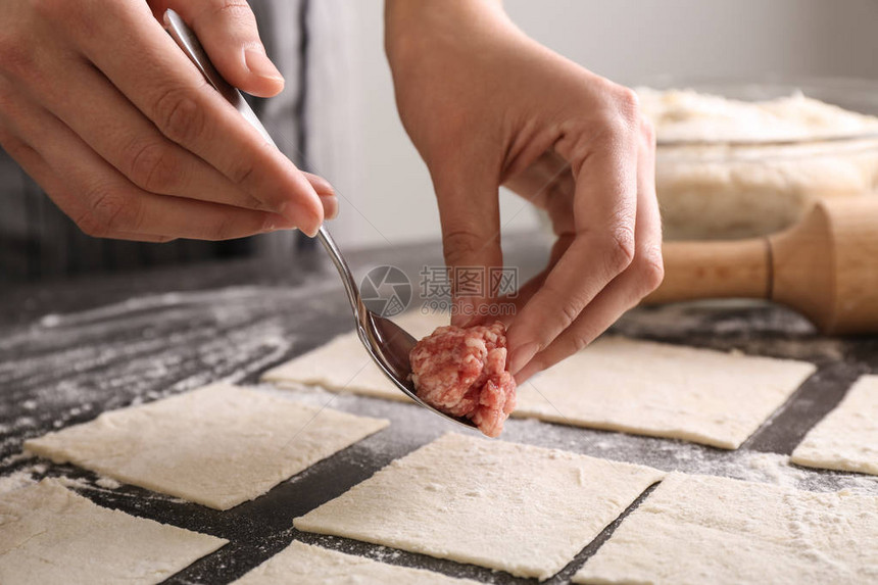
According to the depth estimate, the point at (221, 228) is 43 centimetres from the camera.
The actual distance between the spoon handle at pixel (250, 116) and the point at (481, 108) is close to 9 centimetres.
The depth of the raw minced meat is 43 centimetres.
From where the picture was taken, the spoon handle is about 41 centimetres away.
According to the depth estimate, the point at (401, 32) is 50 centimetres from the camera.
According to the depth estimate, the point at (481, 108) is 46 centimetres from the camera.
